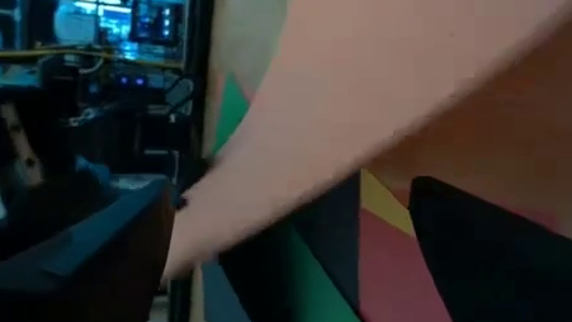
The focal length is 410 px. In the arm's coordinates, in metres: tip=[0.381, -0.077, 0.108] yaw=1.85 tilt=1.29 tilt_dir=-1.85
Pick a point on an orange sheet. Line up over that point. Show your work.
Orange sheet: pixel (463, 66)
Where the gripper would land: (563, 196)
Gap right in the image ≈ -0.036 m
Gap up in the image ≈ 0.058 m
Image right, in the arm's axes = (cos(yaw), sin(yaw)) = (cos(1.85), sin(1.85)) = (-0.276, 0.961)
Image up, in the arm's axes = (-sin(yaw), cos(yaw)) = (-0.961, -0.276)
Move = gap right * image right + gap up * image up = -0.036 * (-0.276, 0.961) + 0.058 * (-0.961, -0.276) = (-0.046, -0.051) m
Target = tip + move = (0.381, -0.077) + (-0.046, -0.051) = (0.335, -0.128) m
Length of the move = sqrt((-0.046)^2 + (-0.051)^2) = 0.069 m
Lined up already (within 0.02 m)? 0.069 >= 0.02, so no
